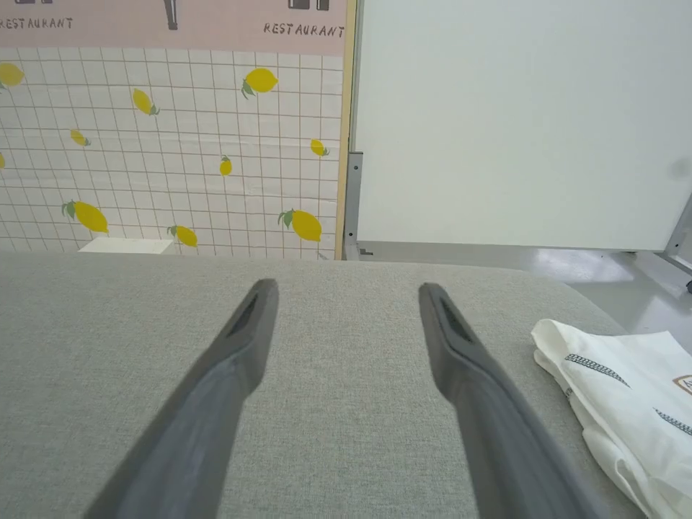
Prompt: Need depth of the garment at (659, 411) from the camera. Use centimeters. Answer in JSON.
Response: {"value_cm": 24.8}

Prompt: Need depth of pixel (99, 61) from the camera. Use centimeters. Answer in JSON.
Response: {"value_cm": 76.8}

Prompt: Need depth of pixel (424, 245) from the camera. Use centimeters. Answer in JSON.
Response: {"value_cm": 122.4}

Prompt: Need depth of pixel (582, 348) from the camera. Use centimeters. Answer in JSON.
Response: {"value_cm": 29.2}

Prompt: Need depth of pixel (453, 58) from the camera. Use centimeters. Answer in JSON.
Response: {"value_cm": 93.6}

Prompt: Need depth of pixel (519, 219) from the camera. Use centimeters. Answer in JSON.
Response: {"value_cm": 116.2}

